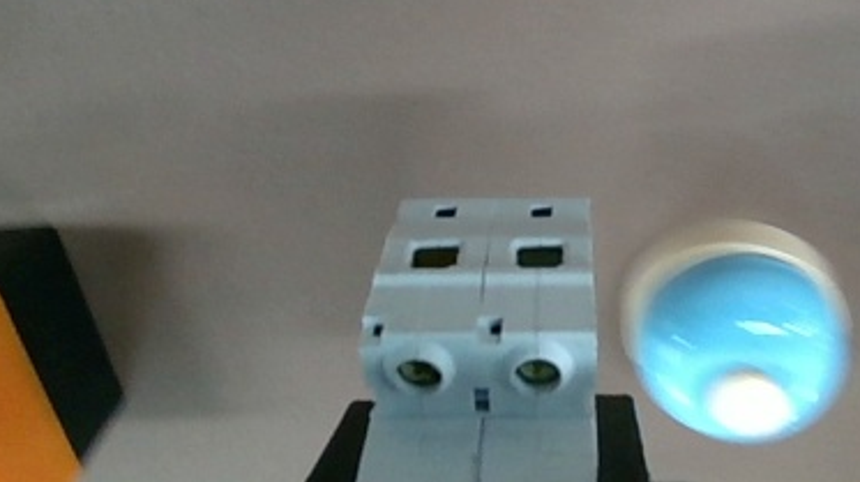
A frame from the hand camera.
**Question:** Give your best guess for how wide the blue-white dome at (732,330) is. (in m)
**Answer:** 0.065m.

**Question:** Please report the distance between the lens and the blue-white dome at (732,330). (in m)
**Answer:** 0.242m.

